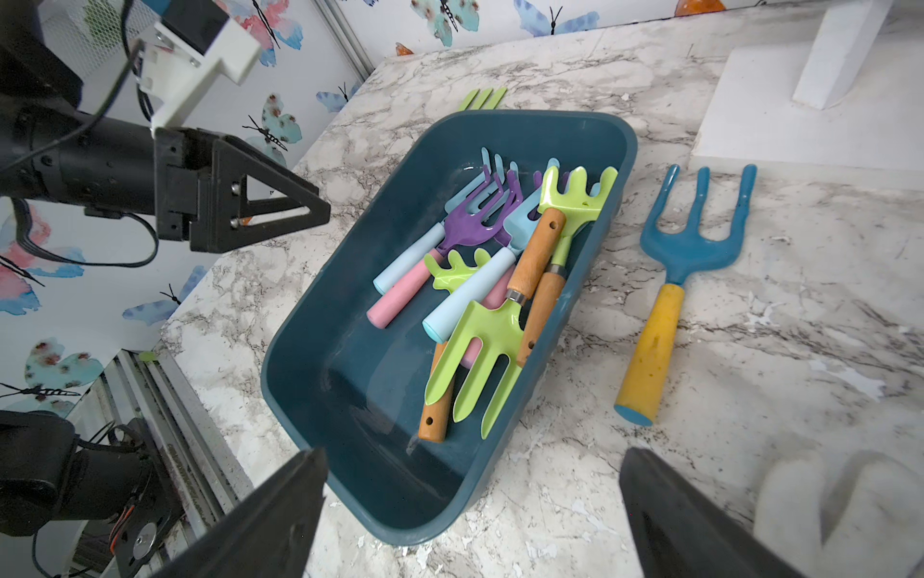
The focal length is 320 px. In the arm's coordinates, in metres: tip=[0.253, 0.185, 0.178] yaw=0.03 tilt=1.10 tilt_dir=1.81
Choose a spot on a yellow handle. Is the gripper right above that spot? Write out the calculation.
Yellow handle: pixel (646, 374)
Where the gripper would land: (556, 501)
Offset right in the image ≈ 0.075 m
Offset up in the image ≈ 0.068 m
Image right, in the arm's axes = (cos(yaw), sin(yaw)) = (cos(0.03), sin(0.03)) = (1.000, 0.030)
Image up, in the arm's axes = (-sin(yaw), cos(yaw)) = (-0.030, 1.000)
Move = offset right * image right + offset up * image up = 0.075 * (1.000, 0.030) + 0.068 * (-0.030, 1.000) = (0.073, 0.070) m
New position = tip + move = (0.253, 0.185) + (0.073, 0.070) = (0.326, 0.255) m
Distance to move = sqrt(0.073^2 + 0.070^2) = 0.101 m
Lined up (within 0.02 m)? 0.101 >= 0.02, so no
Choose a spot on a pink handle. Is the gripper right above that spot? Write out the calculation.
Pink handle: pixel (383, 311)
Where the gripper would land: (556, 501)
Offset right in the image ≈ -0.147 m
Offset up in the image ≈ 0.154 m
Image right, in the arm's axes = (cos(yaw), sin(yaw)) = (cos(0.03), sin(0.03)) = (1.000, 0.030)
Image up, in the arm's axes = (-sin(yaw), cos(yaw)) = (-0.030, 1.000)
Move = offset right * image right + offset up * image up = -0.147 * (1.000, 0.030) + 0.154 * (-0.030, 1.000) = (-0.152, 0.150) m
New position = tip + move = (0.253, 0.185) + (-0.152, 0.150) = (0.101, 0.335) m
Distance to move = sqrt((-0.152)^2 + 0.150^2) = 0.214 m
Lined up (within 0.02 m)? 0.214 >= 0.02, so no
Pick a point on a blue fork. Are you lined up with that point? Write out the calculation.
Blue fork: pixel (688, 254)
Where the gripper would land: (556, 501)
Offset right in the image ≈ 0.131 m
Offset up in the image ≈ 0.157 m
Image right, in the arm's axes = (cos(yaw), sin(yaw)) = (cos(0.03), sin(0.03)) = (1.000, 0.030)
Image up, in the arm's axes = (-sin(yaw), cos(yaw)) = (-0.030, 1.000)
Move = offset right * image right + offset up * image up = 0.131 * (1.000, 0.030) + 0.157 * (-0.030, 1.000) = (0.126, 0.161) m
New position = tip + move = (0.253, 0.185) + (0.126, 0.161) = (0.379, 0.346) m
Distance to move = sqrt(0.126^2 + 0.161^2) = 0.204 m
Lined up (within 0.02 m)? 0.204 >= 0.02, so no
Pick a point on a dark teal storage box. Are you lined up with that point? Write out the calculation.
Dark teal storage box: pixel (344, 372)
Where the gripper would land: (556, 501)
Offset right in the image ≈ -0.209 m
Offset up in the image ≈ 0.112 m
Image right, in the arm's axes = (cos(yaw), sin(yaw)) = (cos(0.03), sin(0.03)) = (1.000, 0.030)
Image up, in the arm's axes = (-sin(yaw), cos(yaw)) = (-0.030, 1.000)
Move = offset right * image right + offset up * image up = -0.209 * (1.000, 0.030) + 0.112 * (-0.030, 1.000) = (-0.212, 0.106) m
New position = tip + move = (0.253, 0.185) + (-0.212, 0.106) = (0.041, 0.291) m
Distance to move = sqrt((-0.212)^2 + 0.106^2) = 0.237 m
Lined up (within 0.02 m)? 0.237 >= 0.02, so no
